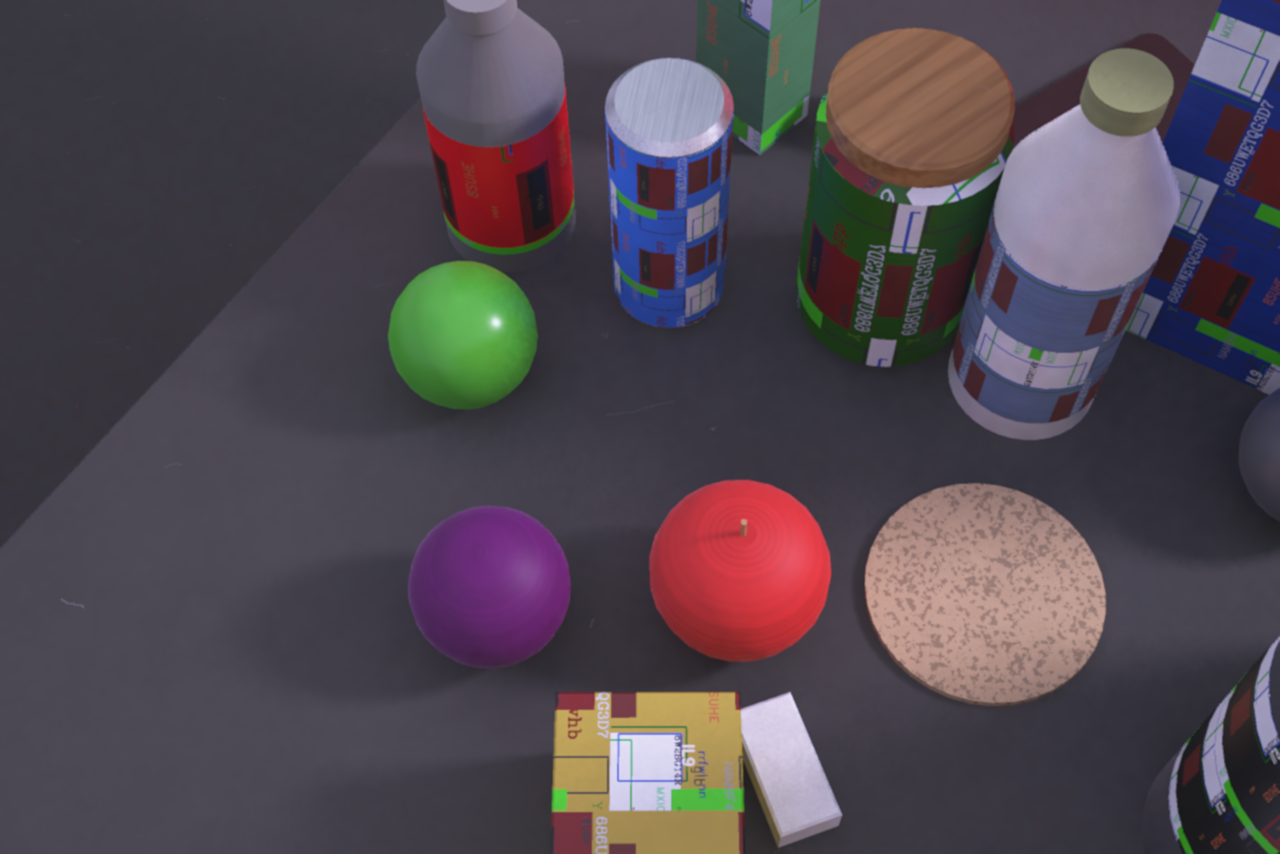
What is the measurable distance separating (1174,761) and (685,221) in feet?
0.96

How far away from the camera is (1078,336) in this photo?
0.65 meters

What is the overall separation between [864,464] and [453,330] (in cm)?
19.4

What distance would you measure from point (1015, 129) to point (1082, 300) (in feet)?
0.67

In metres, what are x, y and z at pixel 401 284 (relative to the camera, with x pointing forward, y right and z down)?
(0.770, -0.116, -0.069)

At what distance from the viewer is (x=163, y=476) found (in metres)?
0.72

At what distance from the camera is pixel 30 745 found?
2.159 ft

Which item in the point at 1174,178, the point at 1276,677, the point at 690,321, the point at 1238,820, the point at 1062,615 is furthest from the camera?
the point at 690,321

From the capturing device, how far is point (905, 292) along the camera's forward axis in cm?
68.3

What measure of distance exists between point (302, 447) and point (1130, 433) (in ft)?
1.24

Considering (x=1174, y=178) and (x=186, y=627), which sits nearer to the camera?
(x=1174, y=178)

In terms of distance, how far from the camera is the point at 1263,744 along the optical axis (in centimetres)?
50.4

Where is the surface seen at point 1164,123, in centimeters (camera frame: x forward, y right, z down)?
(80.2, 26.5, -15.3)

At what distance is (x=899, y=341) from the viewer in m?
0.72

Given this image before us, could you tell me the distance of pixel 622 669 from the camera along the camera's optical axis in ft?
2.20

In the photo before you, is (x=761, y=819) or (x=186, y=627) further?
(x=186, y=627)

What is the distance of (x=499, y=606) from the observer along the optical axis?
62.2cm
